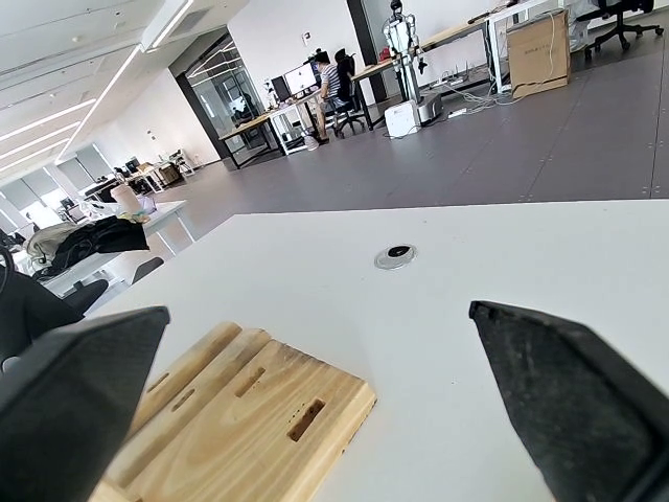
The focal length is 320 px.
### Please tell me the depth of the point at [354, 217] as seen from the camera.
Around 22.9 in.

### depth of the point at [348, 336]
Around 13.3 in.

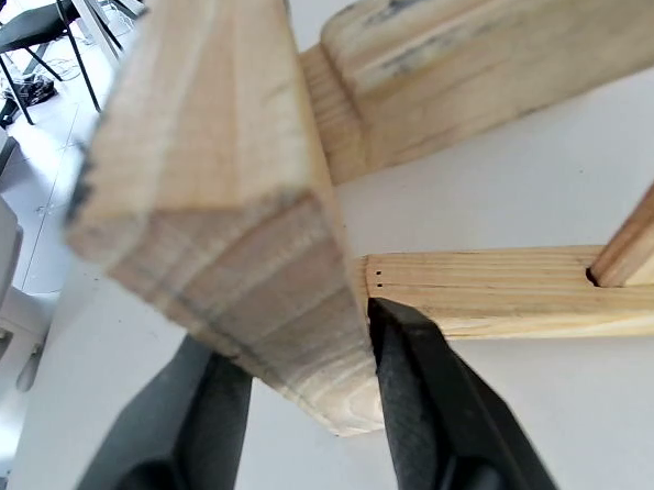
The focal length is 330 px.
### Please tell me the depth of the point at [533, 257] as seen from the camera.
Around 4.8 in.

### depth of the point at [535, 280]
Around 4.6 in.

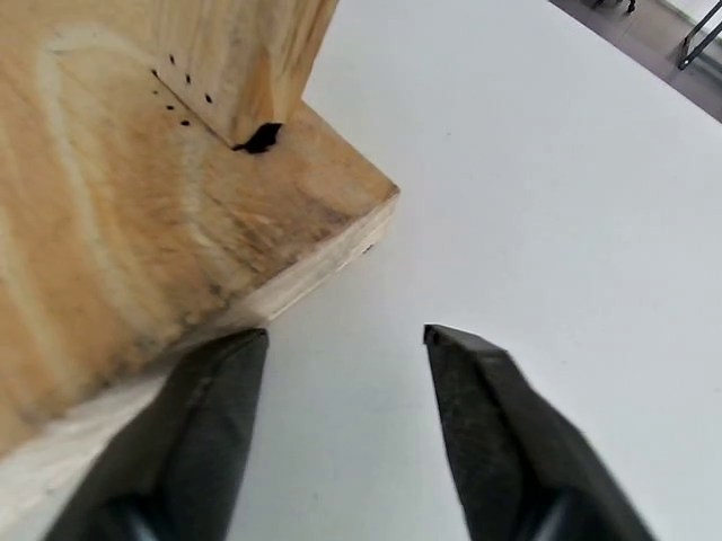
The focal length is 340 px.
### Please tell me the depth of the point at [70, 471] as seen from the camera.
Around 3.3 in.

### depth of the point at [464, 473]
Around 2.8 in.

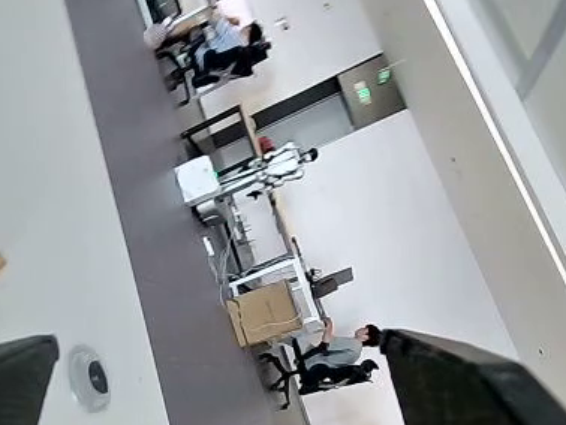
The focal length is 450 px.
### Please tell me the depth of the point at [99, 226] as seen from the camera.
Around 17.3 in.

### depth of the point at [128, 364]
Around 14.8 in.

